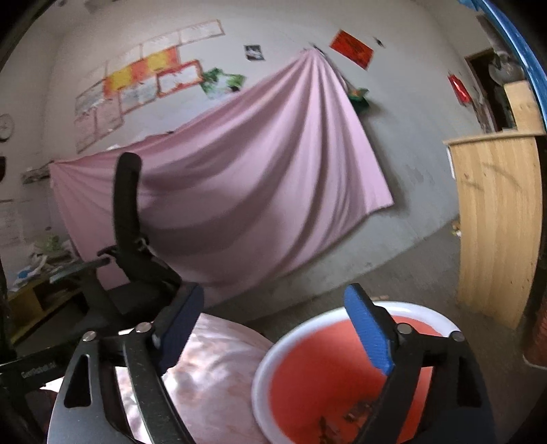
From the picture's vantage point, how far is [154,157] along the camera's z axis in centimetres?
90.2

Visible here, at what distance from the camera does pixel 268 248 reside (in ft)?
3.518

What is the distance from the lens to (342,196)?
1.103m

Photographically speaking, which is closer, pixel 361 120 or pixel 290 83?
pixel 290 83

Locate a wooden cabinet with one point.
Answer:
[496, 222]

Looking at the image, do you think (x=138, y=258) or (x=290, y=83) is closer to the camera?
(x=138, y=258)

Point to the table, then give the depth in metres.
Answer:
(212, 376), 0.212 metres

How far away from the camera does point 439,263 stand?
100.7 cm

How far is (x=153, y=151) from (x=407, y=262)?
165.9 cm

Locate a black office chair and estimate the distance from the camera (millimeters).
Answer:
(129,239), 560 millimeters

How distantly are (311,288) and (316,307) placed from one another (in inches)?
4.86

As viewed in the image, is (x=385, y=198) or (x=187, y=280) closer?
(x=187, y=280)

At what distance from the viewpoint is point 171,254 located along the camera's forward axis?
3.206 feet

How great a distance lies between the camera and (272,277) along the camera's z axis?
109.5 centimetres

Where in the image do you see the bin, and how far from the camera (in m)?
(265, 369), 0.238 m

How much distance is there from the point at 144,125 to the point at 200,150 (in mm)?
417

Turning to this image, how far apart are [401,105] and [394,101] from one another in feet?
0.265

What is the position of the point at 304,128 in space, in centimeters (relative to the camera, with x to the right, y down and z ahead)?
(18.5, -54.4, 105.0)

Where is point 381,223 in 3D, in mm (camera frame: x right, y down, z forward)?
(719, -31, 1237)

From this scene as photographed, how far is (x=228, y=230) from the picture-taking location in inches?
40.41

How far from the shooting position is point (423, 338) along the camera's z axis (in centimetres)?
6.2
